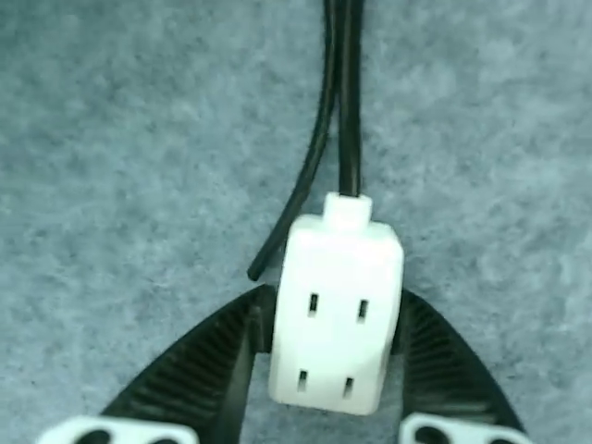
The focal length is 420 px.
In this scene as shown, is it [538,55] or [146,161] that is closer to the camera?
[538,55]

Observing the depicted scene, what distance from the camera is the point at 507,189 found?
121 mm

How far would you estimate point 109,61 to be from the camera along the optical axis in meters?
0.12

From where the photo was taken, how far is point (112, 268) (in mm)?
145

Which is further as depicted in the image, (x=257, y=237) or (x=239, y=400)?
(x=257, y=237)

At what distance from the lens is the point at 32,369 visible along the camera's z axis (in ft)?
0.54

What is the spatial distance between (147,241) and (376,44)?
0.312ft

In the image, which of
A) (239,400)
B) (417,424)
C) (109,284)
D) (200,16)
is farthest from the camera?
(109,284)

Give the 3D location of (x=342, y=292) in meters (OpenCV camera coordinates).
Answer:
(0.009, 0.018, 0.109)

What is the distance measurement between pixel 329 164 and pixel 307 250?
33 mm

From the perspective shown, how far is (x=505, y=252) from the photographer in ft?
0.41

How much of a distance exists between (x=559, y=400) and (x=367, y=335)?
0.08 meters

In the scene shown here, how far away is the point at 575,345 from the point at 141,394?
0.13 meters

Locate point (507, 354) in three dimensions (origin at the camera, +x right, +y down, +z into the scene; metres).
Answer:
(0.064, 0.043, 0.135)

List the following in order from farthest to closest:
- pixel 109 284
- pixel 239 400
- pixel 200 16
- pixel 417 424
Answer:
pixel 109 284 > pixel 200 16 > pixel 239 400 > pixel 417 424

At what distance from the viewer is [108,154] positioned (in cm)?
13.3

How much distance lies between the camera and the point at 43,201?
141 mm

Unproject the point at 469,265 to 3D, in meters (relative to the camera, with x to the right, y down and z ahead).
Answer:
(0.050, 0.013, 0.129)

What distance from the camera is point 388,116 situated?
0.397 feet

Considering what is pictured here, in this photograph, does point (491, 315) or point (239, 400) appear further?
point (491, 315)

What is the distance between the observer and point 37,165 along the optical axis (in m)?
0.14

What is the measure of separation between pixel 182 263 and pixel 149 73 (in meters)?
0.06

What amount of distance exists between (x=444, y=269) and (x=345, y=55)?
0.231 ft
